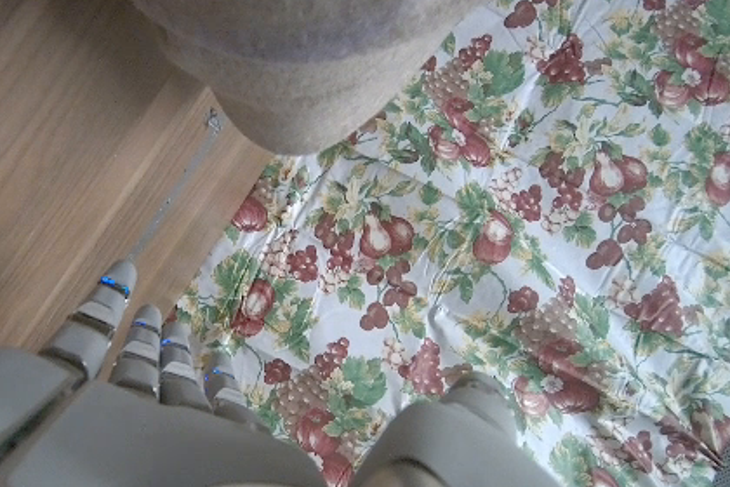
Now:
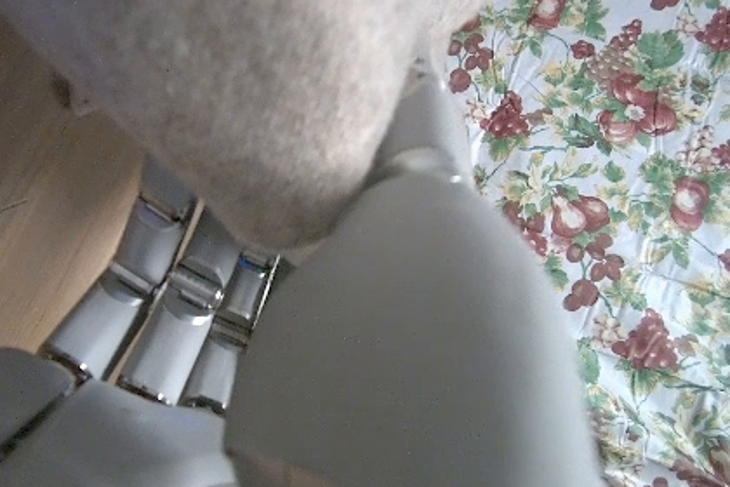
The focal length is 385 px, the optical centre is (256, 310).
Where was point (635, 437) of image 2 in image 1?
[632, 391]
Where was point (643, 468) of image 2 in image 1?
[632, 421]
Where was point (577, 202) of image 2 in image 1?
[619, 161]
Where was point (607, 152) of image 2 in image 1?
[657, 114]
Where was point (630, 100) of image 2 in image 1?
[689, 63]
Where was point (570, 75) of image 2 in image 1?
[636, 27]
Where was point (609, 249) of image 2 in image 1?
[640, 213]
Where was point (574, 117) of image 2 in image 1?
[632, 72]
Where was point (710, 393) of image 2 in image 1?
[704, 361]
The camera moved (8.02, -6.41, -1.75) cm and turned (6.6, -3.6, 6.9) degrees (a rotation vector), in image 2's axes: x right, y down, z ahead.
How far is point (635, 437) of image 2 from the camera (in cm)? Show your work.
In image 1: (632, 391)
Lens distortion: small, but non-square pixels can throw off triangulation
Depth by eye ~ 57.8 cm
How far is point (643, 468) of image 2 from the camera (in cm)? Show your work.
In image 1: (632, 421)
Lens distortion: small, but non-square pixels can throw off triangulation
Depth by eye ~ 58.0 cm
